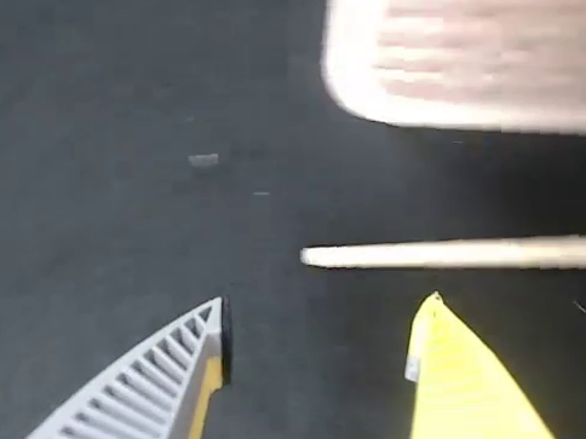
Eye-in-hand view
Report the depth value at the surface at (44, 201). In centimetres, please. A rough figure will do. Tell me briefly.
The camera is separated from the surface at (44, 201) by 18 cm.
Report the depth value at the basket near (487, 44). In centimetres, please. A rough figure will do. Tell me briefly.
The camera is separated from the basket near (487, 44) by 18 cm.
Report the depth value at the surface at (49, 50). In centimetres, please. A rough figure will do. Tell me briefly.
The camera is separated from the surface at (49, 50) by 19 cm.
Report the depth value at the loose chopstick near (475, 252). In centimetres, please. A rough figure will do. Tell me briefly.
The camera is separated from the loose chopstick near (475, 252) by 18 cm.
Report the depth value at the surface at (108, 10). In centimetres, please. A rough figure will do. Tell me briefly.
The camera is separated from the surface at (108, 10) by 19 cm.
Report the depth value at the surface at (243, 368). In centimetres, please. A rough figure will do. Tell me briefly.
The camera is separated from the surface at (243, 368) by 17 cm.
